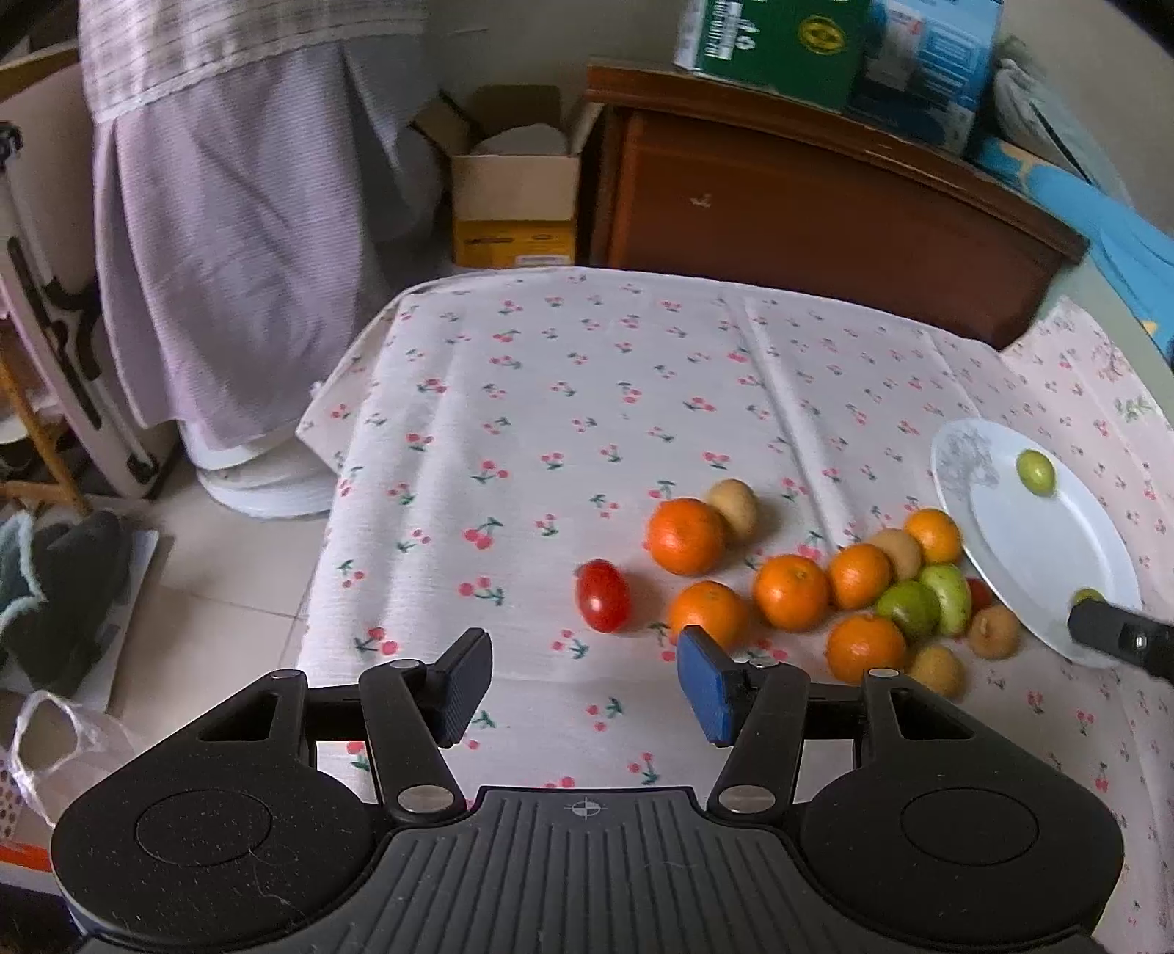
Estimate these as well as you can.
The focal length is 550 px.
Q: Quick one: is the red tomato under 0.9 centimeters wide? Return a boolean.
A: False
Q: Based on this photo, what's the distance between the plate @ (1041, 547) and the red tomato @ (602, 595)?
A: 29.5 centimeters.
